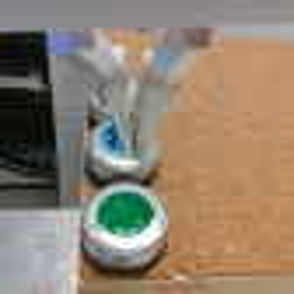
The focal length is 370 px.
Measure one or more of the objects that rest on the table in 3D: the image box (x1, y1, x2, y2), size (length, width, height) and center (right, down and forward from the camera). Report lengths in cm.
silver green round button: [80, 182, 168, 270], [6.4, 6.1, 3.7], [-1.8, 6.7, 29.2] cm

